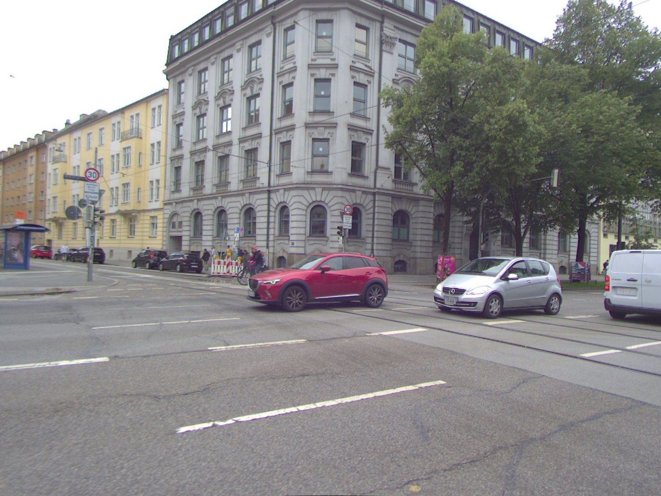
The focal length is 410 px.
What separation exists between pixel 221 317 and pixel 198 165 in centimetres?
3232

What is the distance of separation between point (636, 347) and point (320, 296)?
268 inches

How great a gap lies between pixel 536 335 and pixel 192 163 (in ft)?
120

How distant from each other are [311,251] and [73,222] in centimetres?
4408

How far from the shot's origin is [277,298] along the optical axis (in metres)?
12.0

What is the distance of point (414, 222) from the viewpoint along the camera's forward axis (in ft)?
107

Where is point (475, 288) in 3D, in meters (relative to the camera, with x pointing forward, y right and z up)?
(10.57, 3.78, -1.02)

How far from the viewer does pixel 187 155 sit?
3872 centimetres

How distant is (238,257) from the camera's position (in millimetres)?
26099

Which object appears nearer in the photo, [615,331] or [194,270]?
[615,331]

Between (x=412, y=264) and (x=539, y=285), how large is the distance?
21374 mm

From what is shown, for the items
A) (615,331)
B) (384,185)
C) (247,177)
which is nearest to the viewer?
(615,331)

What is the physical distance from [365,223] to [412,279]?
785 centimetres

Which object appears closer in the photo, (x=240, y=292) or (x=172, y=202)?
(x=240, y=292)

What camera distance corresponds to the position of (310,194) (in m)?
29.2

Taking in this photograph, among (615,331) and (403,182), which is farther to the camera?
(403,182)

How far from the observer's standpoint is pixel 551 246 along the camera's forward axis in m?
42.3

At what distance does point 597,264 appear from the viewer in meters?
10.4

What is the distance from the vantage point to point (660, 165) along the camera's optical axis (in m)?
25.5

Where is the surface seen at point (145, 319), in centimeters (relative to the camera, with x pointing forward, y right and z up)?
(812, -369, -136)

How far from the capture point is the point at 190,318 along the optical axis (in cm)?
843

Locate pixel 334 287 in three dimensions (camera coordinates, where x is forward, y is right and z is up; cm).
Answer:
(1120, 9, -106)

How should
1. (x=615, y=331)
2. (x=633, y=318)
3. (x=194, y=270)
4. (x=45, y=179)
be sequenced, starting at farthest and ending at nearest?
(x=45, y=179), (x=194, y=270), (x=633, y=318), (x=615, y=331)
